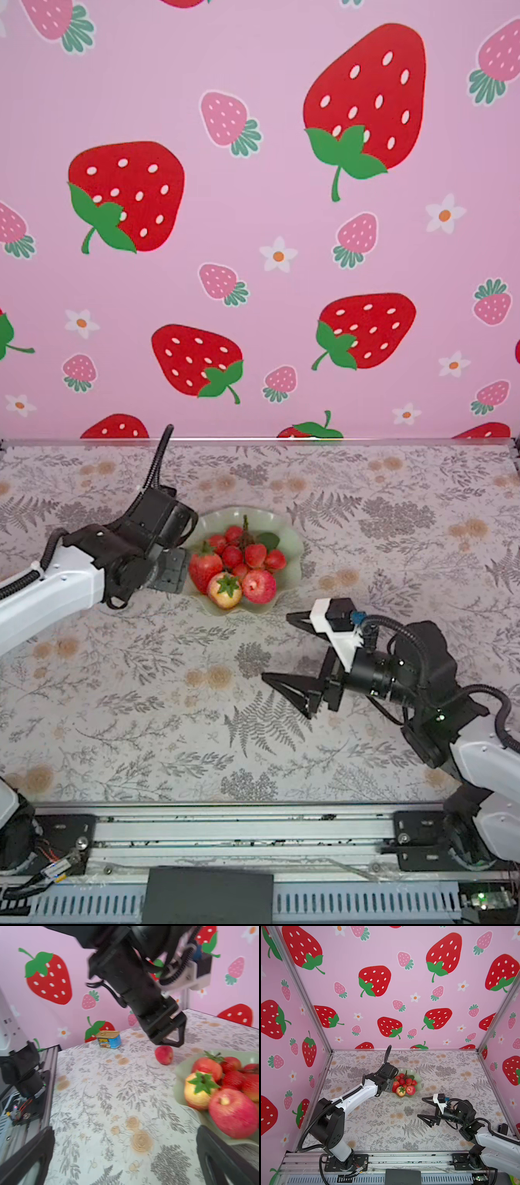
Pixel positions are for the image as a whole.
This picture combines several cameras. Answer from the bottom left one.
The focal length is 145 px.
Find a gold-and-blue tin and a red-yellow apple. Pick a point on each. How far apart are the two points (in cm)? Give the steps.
Gold-and-blue tin: at (108, 1039), depth: about 57.3 cm
Red-yellow apple: at (233, 1112), depth: about 18.4 cm
Offset across the image: about 23.4 cm
Depth offset = 57.3 - 18.4 = 38.9 cm
Distance = sqrt(offset across the image^2 + depth offset^2) = sqrt(23.4^2 + 38.9^2) = 45.4 cm
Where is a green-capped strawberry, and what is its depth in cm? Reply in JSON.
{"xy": [198, 1089], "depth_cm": 23.1}
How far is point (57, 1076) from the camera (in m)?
0.50
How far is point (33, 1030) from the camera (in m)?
0.66
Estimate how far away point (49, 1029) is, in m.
0.68
